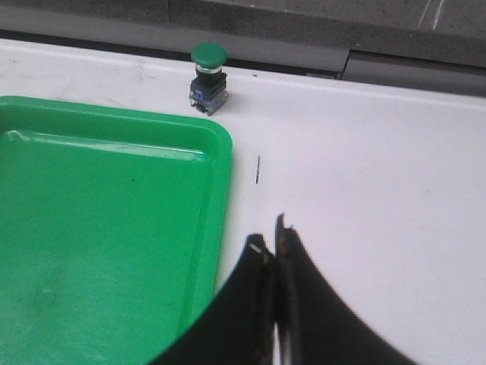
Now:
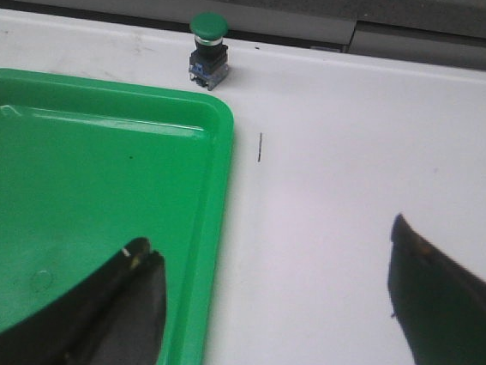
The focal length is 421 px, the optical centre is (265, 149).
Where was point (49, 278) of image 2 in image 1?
[51, 298]
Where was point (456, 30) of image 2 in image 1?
[444, 58]
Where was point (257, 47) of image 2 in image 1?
[255, 75]
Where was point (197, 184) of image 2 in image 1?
[197, 205]
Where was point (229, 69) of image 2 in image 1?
[228, 96]
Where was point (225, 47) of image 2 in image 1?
[224, 75]
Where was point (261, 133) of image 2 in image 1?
[259, 156]
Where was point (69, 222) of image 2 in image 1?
[71, 242]
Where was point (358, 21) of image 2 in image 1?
[351, 50]
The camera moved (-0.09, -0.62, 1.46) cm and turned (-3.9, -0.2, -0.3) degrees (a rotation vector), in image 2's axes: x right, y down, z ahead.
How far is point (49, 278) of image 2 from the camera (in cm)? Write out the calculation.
Same point in image 1: (51, 298)
Lens distortion: small
Without the rotation = (51, 298) rotated by (3.9, 0.2, 0.3) degrees = (57, 265)
Shift in y = 265 - 278 = -13 px
Pixels from centre = 265 - 149 = 116 px
Depth = (focal length * move down - pixels from centre * move ahead) / shift = (421 * (-0.62) - 116 * 1.46) / (-13) = (-261.02 - 169.36) / (-13) = -430.38 / (-13) = 33.1 cm
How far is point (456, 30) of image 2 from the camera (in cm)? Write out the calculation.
Same point in image 1: (444, 58)
Lens distortion: small
Without the rotation = (444, 58) rotated by (3.9, 0.2, 0.3) degrees = (449, 28)
Shift in x = 449 - 456 = -7 px, too small to triangulate
Estimated depth ~ 50.4 cm
